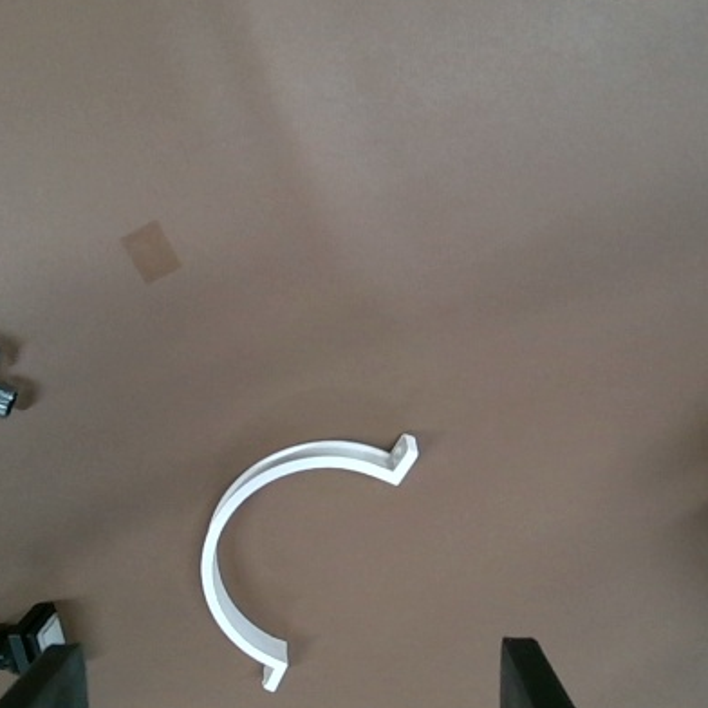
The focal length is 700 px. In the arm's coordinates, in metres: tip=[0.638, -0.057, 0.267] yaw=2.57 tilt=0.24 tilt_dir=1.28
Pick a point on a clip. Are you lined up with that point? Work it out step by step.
Clip: pixel (214, 566)
Where the gripper would land: (292, 350)
Gap right in the image ~ -0.057 m
Gap up in the image ~ -0.140 m
Image right, in the arm's axes = (cos(yaw), sin(yaw)) = (cos(2.57), sin(2.57)) = (-0.841, 0.541)
Image up, in the arm's axes = (-sin(yaw), cos(yaw)) = (-0.541, -0.841)
Move = gap right * image right + gap up * image up = -0.057 * (-0.841, 0.541) + (-0.140) * (-0.541, -0.841) = (0.124, 0.087) m
Goal = tip + move = (0.638, -0.057) + (0.124, 0.087) = (0.762, 0.030) m
Length of the move = sqrt(0.124**2 + 0.087**2) = 0.151 m
Lined up (within 0.02 m)? 0.151 >= 0.02, so no
